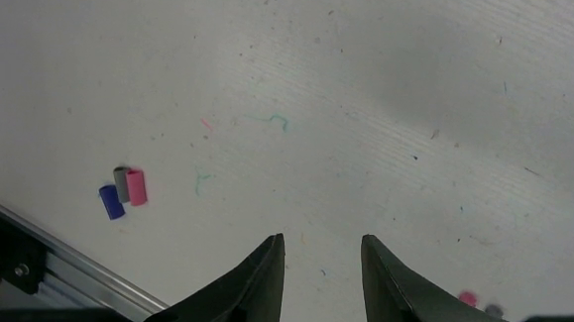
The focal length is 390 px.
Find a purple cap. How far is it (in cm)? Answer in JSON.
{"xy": [111, 202], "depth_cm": 34.6}
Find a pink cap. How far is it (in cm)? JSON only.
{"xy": [136, 187], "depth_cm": 33.2}
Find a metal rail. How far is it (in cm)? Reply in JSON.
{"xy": [59, 283], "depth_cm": 41.6}
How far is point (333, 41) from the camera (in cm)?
25.0
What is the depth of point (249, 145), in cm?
29.4
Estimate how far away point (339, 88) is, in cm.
26.0
